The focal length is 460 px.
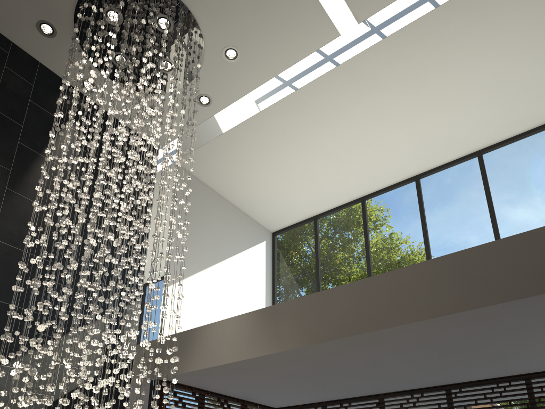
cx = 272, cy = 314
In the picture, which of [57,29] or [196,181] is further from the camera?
[196,181]

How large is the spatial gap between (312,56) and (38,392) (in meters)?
4.40

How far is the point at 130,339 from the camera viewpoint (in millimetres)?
5154

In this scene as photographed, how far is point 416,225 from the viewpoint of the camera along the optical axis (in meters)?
6.52

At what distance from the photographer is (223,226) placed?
277 inches

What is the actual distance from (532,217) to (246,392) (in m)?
4.14

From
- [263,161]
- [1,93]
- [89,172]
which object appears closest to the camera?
[89,172]

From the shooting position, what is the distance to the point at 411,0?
439 centimetres

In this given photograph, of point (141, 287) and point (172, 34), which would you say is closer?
point (141, 287)

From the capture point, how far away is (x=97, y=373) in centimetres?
353

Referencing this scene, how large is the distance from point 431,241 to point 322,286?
1747mm

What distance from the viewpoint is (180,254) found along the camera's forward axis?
3698 mm

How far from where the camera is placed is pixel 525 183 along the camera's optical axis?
577 centimetres

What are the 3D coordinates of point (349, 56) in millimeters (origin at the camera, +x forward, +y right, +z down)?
(4940, 828, -2782)

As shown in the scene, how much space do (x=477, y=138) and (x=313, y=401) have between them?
4.16 meters

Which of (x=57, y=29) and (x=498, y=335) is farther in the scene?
(x=57, y=29)

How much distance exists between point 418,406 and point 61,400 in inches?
163

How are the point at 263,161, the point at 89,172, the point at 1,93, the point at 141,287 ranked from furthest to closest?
1. the point at 263,161
2. the point at 1,93
3. the point at 141,287
4. the point at 89,172

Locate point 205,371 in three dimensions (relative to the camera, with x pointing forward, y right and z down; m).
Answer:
(4.98, -0.72, 0.62)

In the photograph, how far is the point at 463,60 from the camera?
4994mm

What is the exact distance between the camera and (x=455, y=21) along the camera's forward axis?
4583 mm

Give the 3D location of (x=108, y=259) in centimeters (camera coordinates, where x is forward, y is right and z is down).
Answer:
(327, -117, -39)

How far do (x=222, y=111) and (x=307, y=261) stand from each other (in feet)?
9.06
